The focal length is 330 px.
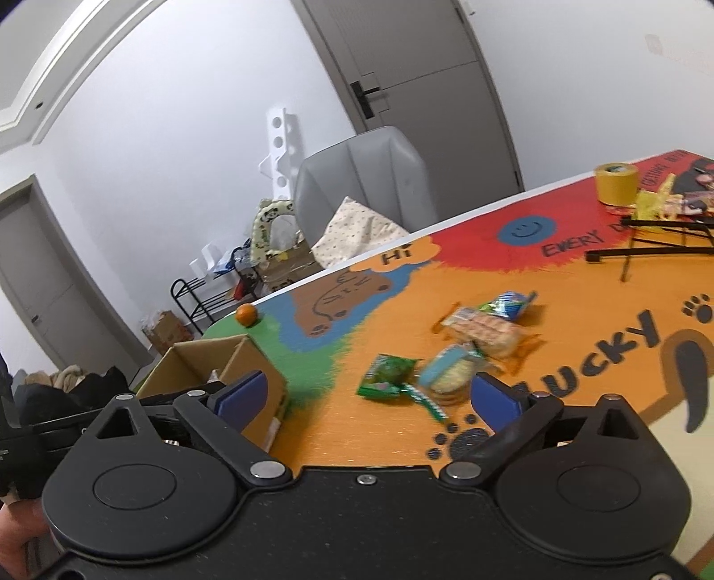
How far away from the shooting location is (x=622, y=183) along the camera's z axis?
1.228 ft

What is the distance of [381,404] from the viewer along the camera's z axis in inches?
12.55

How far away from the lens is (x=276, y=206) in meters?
1.618

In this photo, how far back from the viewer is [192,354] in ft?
1.261

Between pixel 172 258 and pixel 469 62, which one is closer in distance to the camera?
pixel 469 62

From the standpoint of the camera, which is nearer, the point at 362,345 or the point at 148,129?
the point at 362,345

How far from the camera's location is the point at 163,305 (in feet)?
7.848

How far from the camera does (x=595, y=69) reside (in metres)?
0.677

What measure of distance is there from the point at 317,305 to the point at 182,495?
497 millimetres

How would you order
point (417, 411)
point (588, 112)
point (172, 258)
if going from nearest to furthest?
point (417, 411) → point (588, 112) → point (172, 258)

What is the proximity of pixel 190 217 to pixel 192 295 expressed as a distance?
620mm

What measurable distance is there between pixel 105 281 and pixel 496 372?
9.930 ft

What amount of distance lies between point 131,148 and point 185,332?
4.932ft

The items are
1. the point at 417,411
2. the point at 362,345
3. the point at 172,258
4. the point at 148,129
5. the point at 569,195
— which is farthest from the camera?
the point at 172,258

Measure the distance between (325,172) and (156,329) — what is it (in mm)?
1989

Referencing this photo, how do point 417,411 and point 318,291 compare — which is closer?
point 417,411

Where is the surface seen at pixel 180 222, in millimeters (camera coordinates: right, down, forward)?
(-1287, -498, 2024)

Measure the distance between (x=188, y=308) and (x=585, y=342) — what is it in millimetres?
2654

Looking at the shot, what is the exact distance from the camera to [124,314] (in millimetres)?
2336

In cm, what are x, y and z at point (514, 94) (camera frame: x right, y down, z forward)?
(76.8, -104.0, 138.2)

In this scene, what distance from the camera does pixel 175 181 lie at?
6.120ft

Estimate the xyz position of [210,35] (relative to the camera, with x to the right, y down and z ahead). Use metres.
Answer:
(-0.930, -1.547, 1.375)

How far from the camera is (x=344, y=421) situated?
1.049 ft
